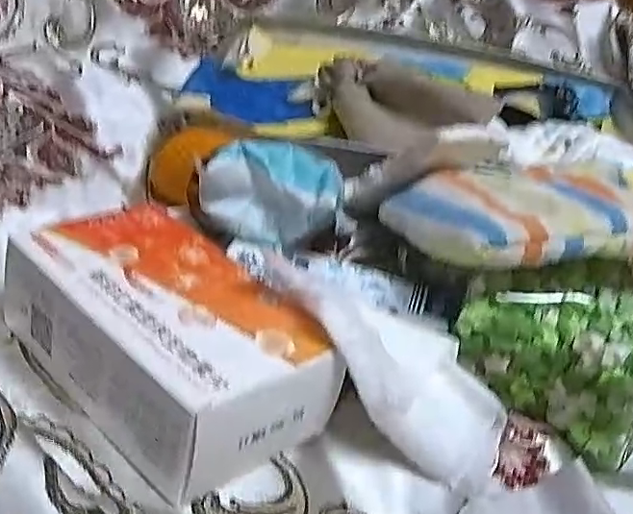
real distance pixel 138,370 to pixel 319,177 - 6.2 inches
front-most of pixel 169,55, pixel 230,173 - pixel 230,173
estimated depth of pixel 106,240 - 11.4 inches
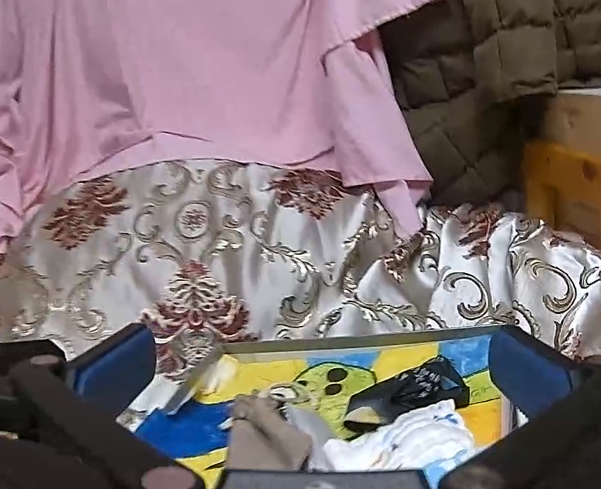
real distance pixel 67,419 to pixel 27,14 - 50.3 inches
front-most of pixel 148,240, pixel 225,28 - pixel 148,240
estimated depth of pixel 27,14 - 40.8 inches
